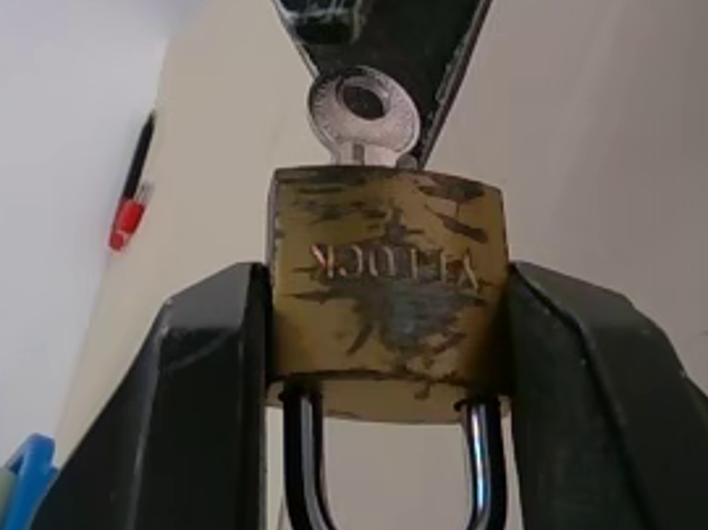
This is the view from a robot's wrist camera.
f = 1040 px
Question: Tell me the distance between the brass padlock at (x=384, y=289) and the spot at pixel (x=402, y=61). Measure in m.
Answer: 0.025 metres

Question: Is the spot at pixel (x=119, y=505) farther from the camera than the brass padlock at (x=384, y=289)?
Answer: No

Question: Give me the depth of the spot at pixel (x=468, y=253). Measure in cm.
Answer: 9.7 centimetres

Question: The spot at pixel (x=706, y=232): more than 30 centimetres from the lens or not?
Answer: No

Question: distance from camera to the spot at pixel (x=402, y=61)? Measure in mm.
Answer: 104 millimetres

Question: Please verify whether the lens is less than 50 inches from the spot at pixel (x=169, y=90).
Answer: Yes

